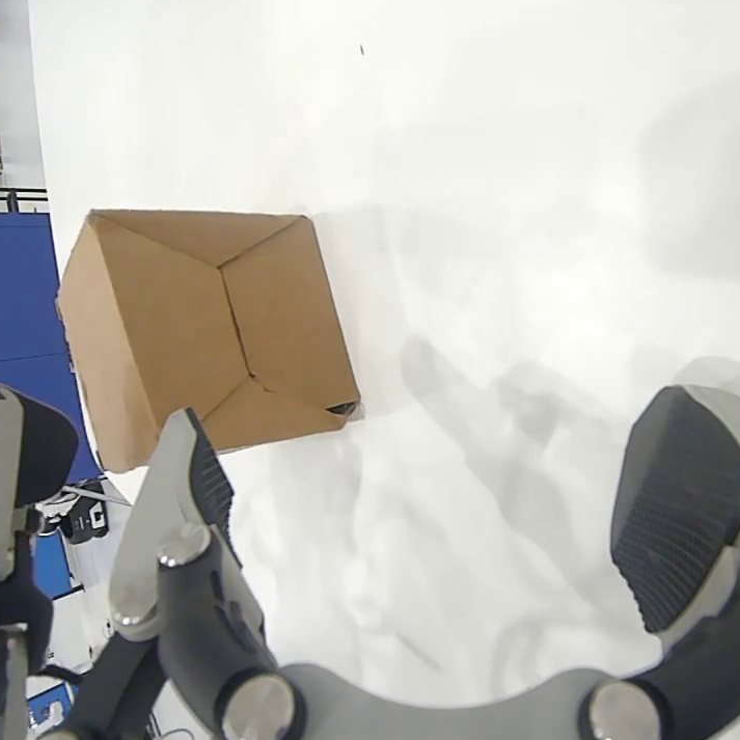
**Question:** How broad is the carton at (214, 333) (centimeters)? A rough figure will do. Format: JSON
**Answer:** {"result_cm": 10}

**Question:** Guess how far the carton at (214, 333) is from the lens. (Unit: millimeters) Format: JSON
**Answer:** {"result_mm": 174}

